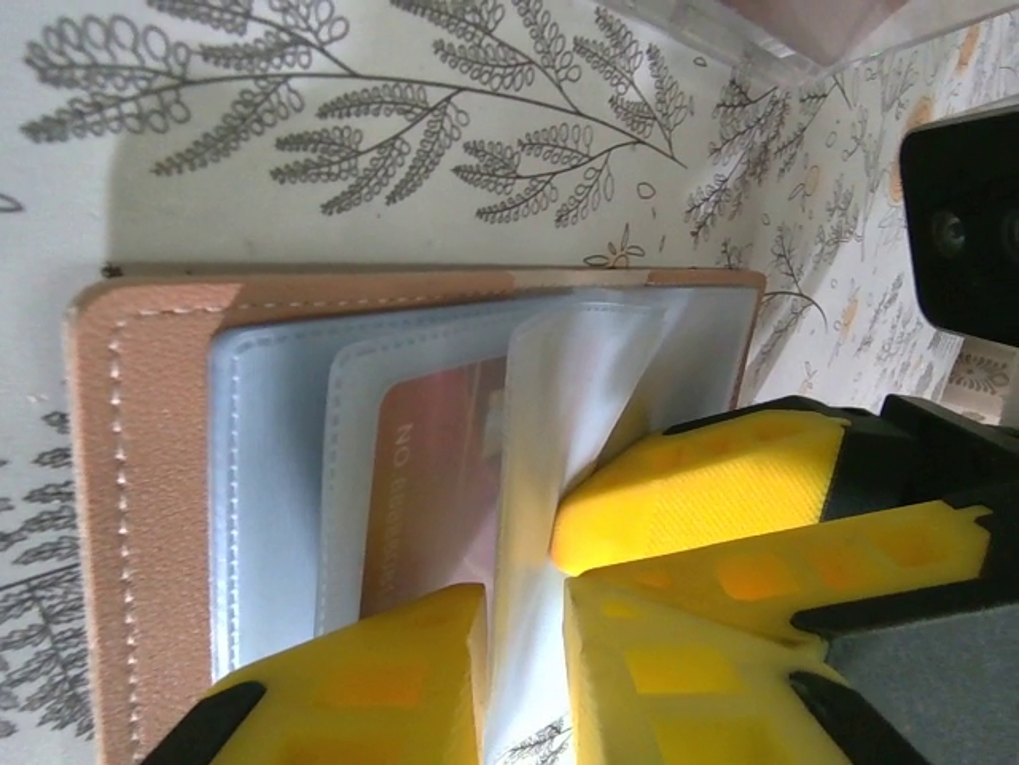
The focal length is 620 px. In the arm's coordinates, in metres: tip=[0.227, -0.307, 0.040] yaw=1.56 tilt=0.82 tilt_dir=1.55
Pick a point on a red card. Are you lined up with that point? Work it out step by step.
Red card: pixel (438, 478)
Where the gripper would land if lowered vertically: (442, 552)
Error right in the image ≈ 0.000 m
Error up in the image ≈ 0.015 m
Image right, in the arm's axes = (cos(yaw), sin(yaw)) = (cos(1.56), sin(1.56)) = (0.011, 1.000)
Image up, in the arm's axes = (-sin(yaw), cos(yaw)) = (-1.000, 0.011)
Move = error right * image right + error up * image up = 0.000 * (0.011, 1.000) + 0.015 * (-1.000, 0.011) = (-0.015, 0.000) m
Goal = tip + move = (0.227, -0.307) + (-0.015, 0.000) = (0.212, -0.307) m
Length of the move = sqrt((-0.015)^2 + 0.000^2) = 0.015 m
Lined up (within 0.02 m)? 0.015 < 0.02, so yes
